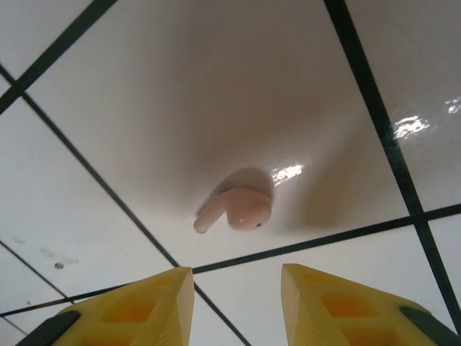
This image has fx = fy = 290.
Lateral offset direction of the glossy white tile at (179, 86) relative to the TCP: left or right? Left
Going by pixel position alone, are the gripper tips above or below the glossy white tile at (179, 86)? Below
